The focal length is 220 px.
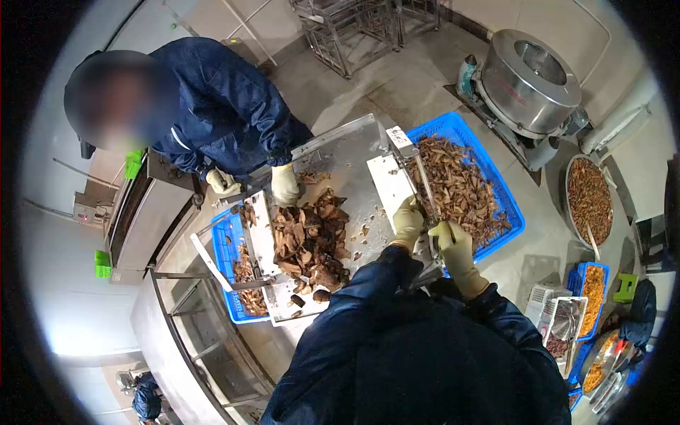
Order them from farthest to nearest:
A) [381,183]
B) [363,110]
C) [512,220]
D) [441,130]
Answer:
1. [363,110]
2. [441,130]
3. [512,220]
4. [381,183]

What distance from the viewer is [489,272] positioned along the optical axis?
51.28 inches

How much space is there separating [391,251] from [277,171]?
419mm

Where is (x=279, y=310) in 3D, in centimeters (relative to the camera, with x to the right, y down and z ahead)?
(-26.1, 36.2, 69.2)

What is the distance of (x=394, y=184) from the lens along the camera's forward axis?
66.1 centimetres

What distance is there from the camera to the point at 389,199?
0.66 metres

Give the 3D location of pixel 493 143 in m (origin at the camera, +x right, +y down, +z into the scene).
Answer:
(1.062, -0.502, 1.316)

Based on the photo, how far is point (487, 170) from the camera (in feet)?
2.62

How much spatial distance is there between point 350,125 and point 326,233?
404 mm

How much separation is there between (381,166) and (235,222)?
0.98 meters

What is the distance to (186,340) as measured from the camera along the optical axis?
1.94m

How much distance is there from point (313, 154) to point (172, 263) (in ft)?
8.81

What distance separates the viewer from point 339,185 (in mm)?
733

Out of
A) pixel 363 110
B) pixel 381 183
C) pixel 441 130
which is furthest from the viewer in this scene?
pixel 363 110

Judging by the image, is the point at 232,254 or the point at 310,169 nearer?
the point at 310,169

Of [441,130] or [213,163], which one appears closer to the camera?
[213,163]

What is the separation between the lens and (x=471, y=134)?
82.0 cm

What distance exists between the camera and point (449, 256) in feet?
1.28

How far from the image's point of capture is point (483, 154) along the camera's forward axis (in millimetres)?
795

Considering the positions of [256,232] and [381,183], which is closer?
[381,183]

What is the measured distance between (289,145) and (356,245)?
0.37 metres

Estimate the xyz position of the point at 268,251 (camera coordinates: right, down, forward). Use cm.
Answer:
(-30.4, 15.1, 74.0)

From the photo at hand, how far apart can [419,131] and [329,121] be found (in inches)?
43.96
